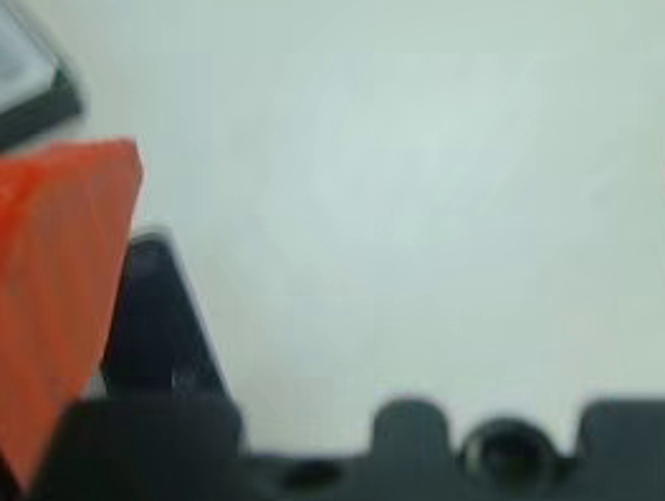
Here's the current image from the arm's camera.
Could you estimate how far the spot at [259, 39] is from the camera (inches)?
It's about 10.3 inches away.
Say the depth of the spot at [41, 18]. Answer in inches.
About 10.2 inches from the camera.
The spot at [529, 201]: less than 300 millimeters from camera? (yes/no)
yes
